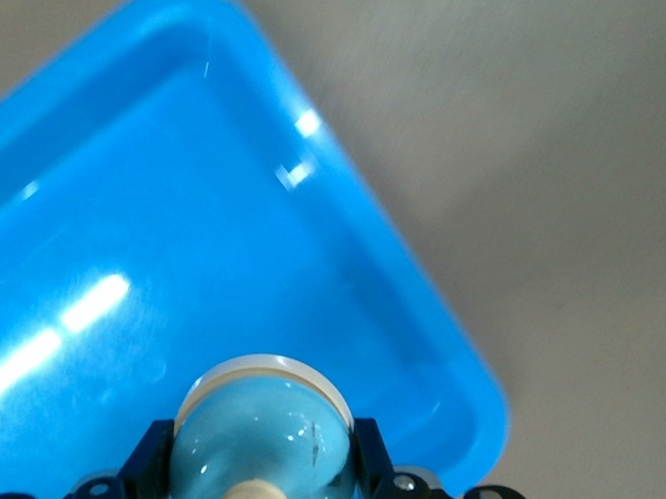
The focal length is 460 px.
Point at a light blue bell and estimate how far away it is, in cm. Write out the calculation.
Position in the image: (268, 440)
Edge pixels: (172, 453), (352, 453)
Apparent span = 352 - 172 = 180 px
Actual span ≈ 5.5 cm
Depth = focal length · actual span / apparent span = 460 · 5.5 / 180 = 14.1 cm
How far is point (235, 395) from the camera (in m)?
0.137
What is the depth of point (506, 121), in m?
0.224
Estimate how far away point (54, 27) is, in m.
0.216
